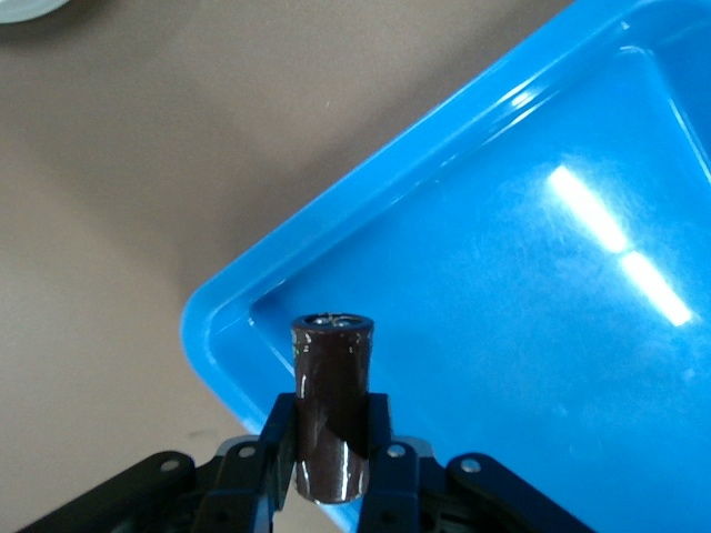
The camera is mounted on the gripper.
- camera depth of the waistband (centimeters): not in this picture
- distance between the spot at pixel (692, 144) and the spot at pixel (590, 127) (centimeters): 4.2
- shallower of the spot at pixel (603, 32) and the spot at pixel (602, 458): spot at pixel (603, 32)
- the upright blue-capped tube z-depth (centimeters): not in view
